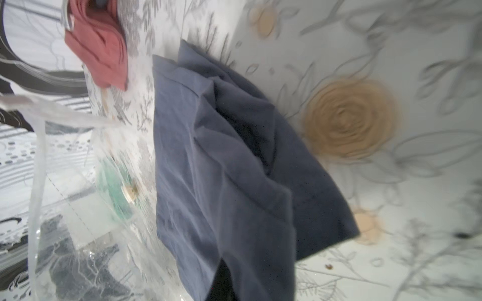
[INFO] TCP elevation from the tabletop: 46 mm
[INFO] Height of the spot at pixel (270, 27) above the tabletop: 0 mm
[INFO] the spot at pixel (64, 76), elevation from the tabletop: 28 mm
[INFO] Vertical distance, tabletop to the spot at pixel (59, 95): 48 mm
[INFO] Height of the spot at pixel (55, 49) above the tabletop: 32 mm
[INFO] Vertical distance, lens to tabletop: 98 mm
